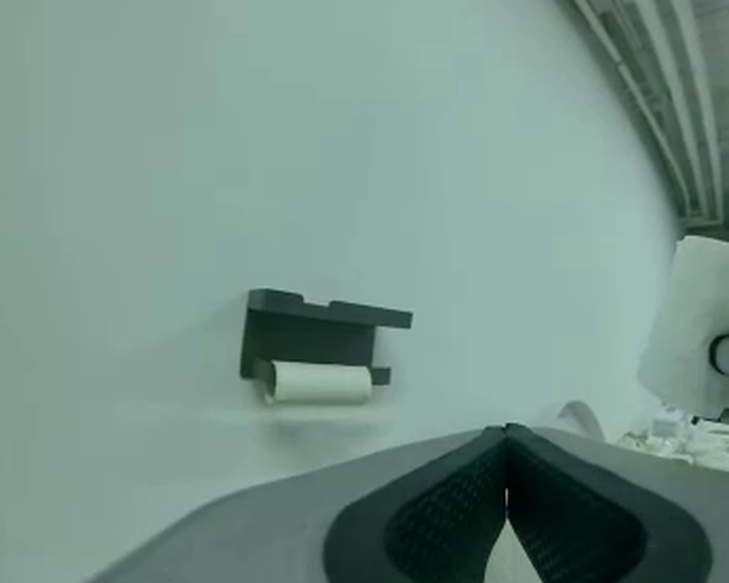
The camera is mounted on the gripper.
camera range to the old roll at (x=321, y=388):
0.343 m
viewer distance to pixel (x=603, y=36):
0.932 m
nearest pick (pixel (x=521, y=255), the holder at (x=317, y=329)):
The holder at (x=317, y=329)
